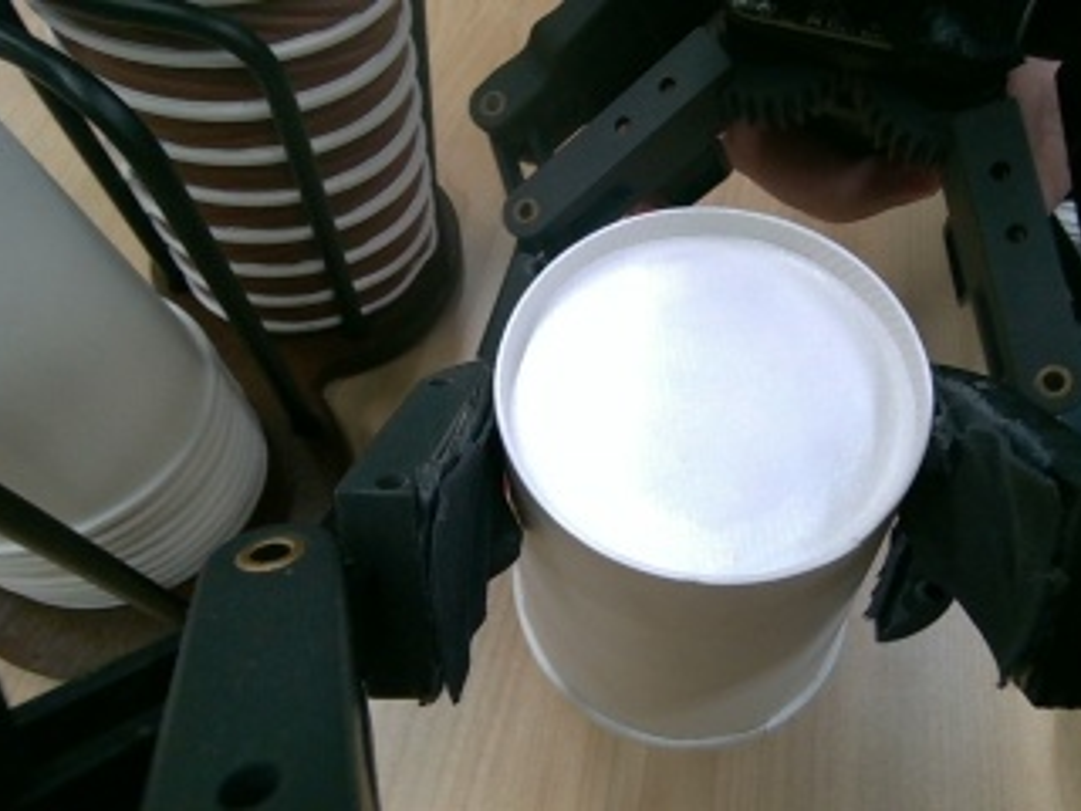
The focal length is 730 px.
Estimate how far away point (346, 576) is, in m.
0.07
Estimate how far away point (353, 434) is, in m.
0.24
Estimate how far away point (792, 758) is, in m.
0.20
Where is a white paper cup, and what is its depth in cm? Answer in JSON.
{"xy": [714, 370], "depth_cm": 9.1}
